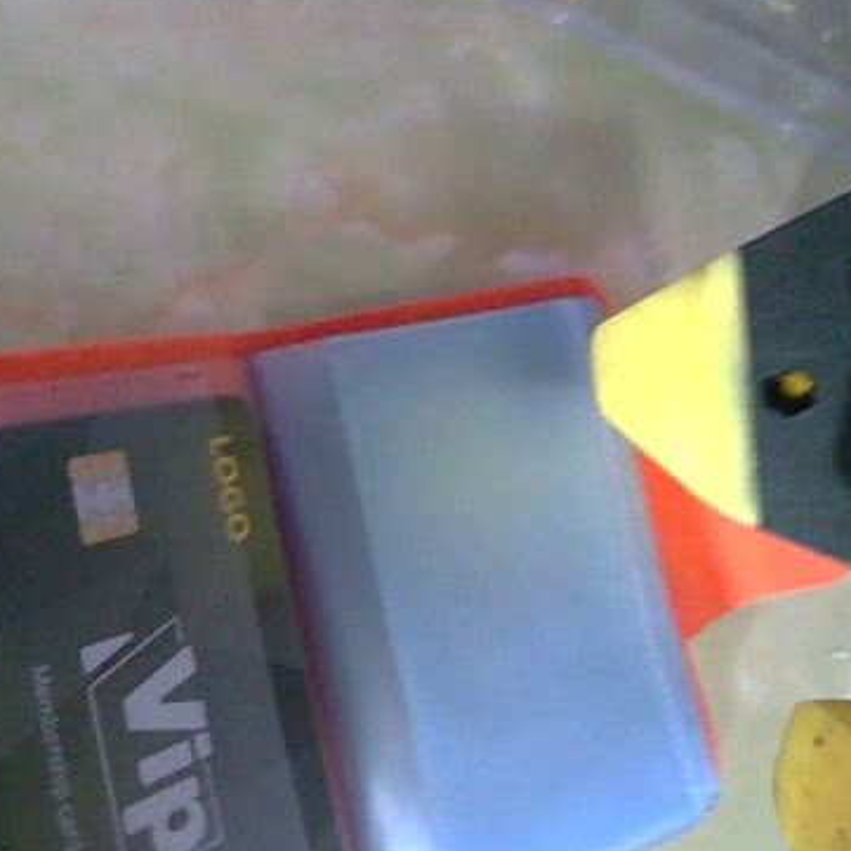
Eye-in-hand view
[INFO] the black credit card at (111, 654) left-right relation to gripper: left
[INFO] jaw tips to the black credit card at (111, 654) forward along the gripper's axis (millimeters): 16
